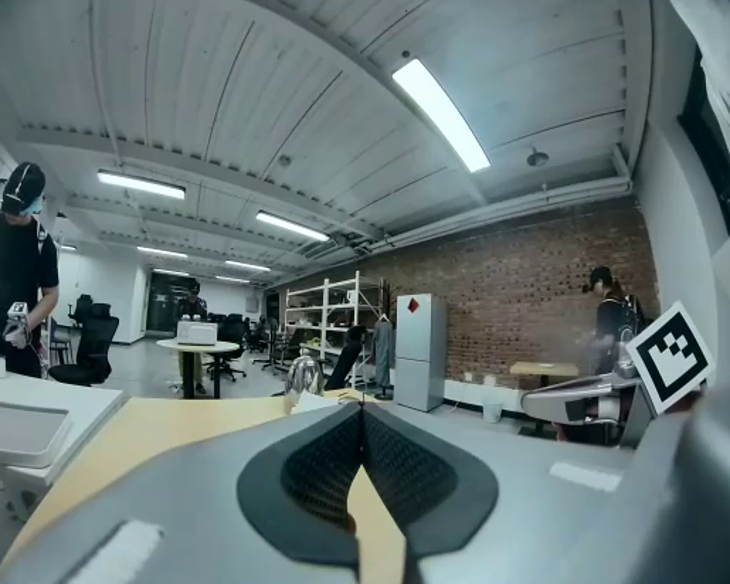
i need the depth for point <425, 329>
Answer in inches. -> roughly 101.5 in
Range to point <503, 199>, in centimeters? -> roughly 260.1 cm
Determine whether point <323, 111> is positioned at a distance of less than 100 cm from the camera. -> no
